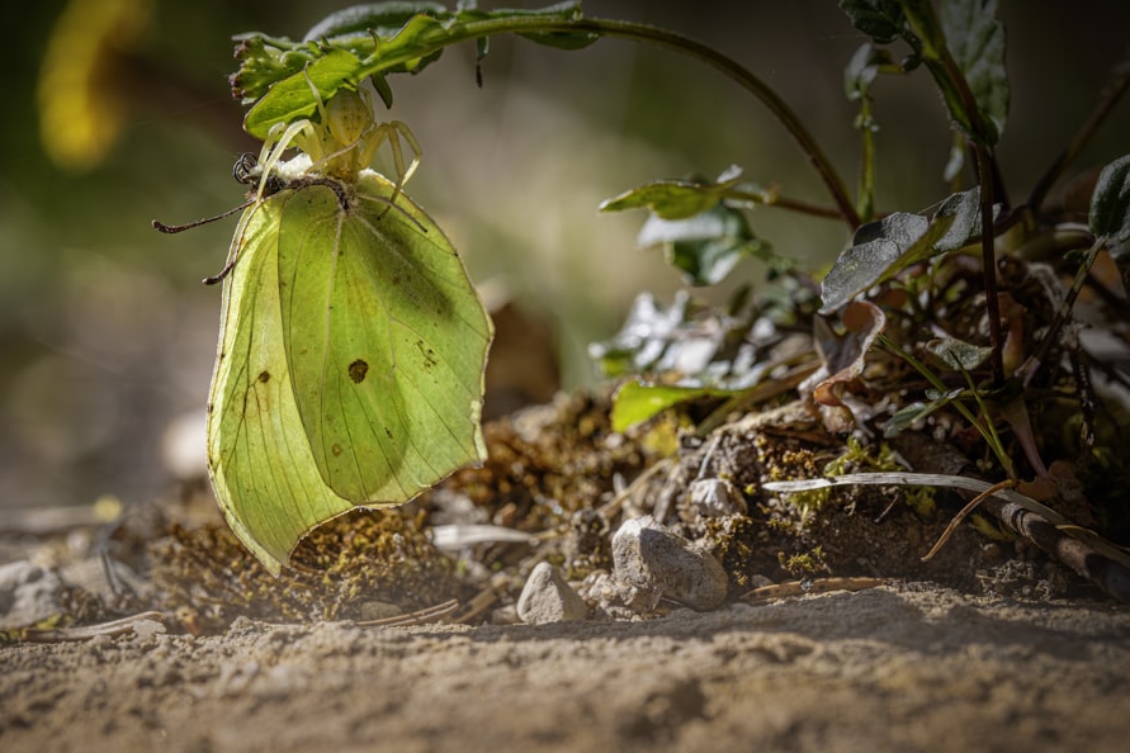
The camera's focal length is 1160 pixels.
the green butterfly aperture needed (inches) ... 0.8
the green butterfly maximum length (inches) ... 1.4
the green butterfly at pixel (340,337) / the plant stem at pixel (691,51) distance (inches) ... 1.3
